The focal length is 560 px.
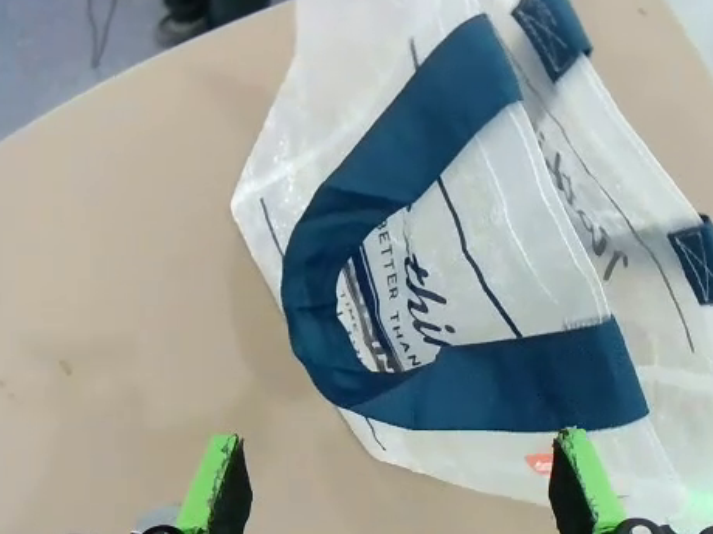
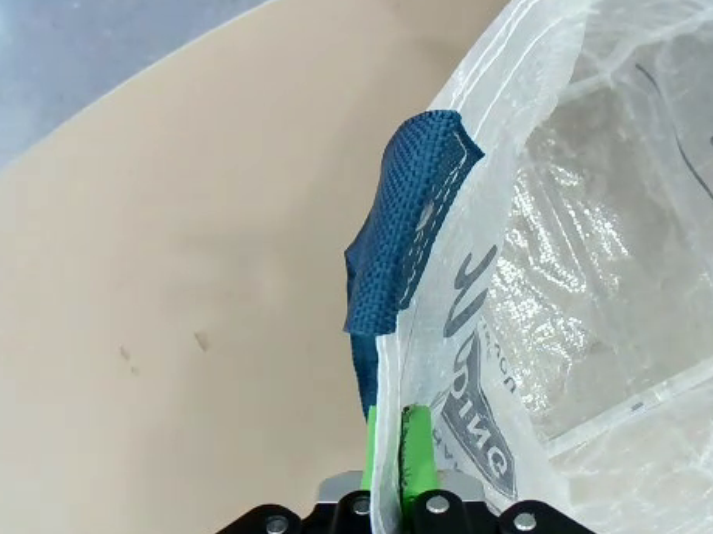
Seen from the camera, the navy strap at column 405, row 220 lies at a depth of 4 inches.
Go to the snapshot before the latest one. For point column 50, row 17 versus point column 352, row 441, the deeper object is point column 50, row 17.
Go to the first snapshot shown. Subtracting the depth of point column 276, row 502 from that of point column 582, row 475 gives -12 inches.
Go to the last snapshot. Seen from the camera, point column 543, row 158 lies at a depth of 14 inches.
